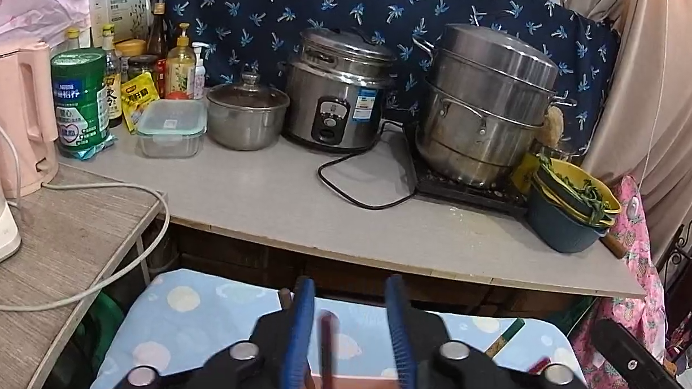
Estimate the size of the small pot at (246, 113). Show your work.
Real size ~ 17.5 cm
Edges: (247, 71), (247, 151)
Size in pixels = 151 - 71 = 80 px
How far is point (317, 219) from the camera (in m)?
0.586
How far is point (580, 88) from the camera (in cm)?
84.6
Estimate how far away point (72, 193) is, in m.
0.435
